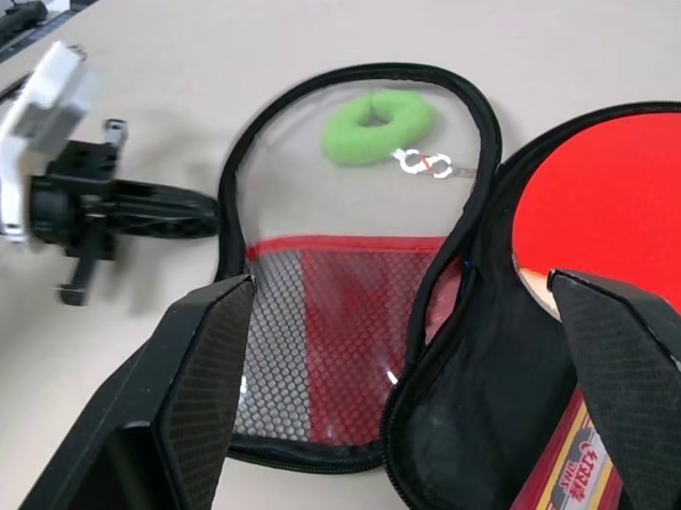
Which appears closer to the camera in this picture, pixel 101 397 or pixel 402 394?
pixel 101 397

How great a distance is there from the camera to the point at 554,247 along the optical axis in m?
0.246

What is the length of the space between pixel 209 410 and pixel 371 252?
0.714 ft

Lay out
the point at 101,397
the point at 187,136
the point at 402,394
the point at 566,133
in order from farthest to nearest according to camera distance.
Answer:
the point at 187,136, the point at 566,133, the point at 402,394, the point at 101,397

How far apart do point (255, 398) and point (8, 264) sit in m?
0.233

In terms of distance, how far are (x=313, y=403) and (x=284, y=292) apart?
0.071 meters

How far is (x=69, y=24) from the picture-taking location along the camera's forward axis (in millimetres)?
622

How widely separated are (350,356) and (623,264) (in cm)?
14.3

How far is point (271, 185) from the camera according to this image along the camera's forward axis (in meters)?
0.357

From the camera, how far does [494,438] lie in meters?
0.207

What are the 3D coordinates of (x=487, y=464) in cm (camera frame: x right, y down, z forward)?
(6.1, 8.8, 20.2)

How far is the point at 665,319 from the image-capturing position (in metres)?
0.073

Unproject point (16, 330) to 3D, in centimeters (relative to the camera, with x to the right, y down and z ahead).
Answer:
(-20.9, 4.9, 31.8)

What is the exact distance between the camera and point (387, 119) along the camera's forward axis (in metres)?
0.384

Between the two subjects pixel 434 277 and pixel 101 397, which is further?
pixel 434 277

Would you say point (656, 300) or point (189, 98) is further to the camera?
point (189, 98)

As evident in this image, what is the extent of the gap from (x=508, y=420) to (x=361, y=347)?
8.1 centimetres

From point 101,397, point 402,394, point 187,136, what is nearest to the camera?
point 101,397

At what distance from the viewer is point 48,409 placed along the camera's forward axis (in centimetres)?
28.1

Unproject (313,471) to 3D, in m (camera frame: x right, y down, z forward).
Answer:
(-0.012, 0.100, 0.226)

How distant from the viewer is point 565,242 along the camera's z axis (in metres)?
0.247

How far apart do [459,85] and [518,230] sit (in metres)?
0.159

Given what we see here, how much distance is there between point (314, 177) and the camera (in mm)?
358
